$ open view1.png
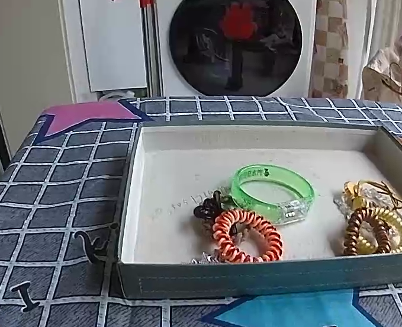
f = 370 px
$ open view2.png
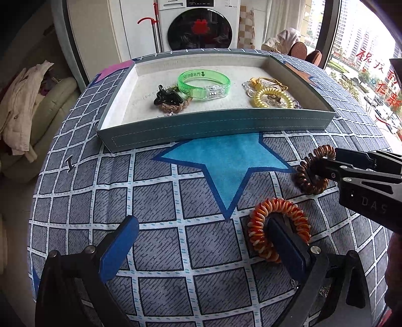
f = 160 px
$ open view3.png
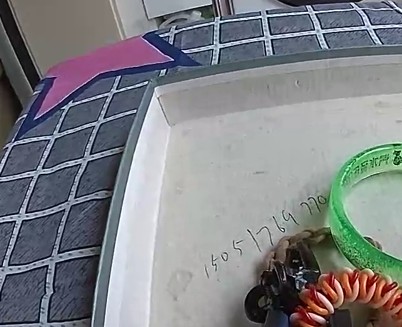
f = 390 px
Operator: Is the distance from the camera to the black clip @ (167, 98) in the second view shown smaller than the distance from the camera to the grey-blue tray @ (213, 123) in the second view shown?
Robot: No.
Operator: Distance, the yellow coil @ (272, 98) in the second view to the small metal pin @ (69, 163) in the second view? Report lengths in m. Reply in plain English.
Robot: Roughly 0.298 meters in a straight line.
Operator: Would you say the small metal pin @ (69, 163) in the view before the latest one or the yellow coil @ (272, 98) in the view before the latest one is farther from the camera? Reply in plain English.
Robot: My answer is the yellow coil.
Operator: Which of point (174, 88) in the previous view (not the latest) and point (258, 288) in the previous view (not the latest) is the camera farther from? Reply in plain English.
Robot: That's point (174, 88) in the previous view (not the latest).
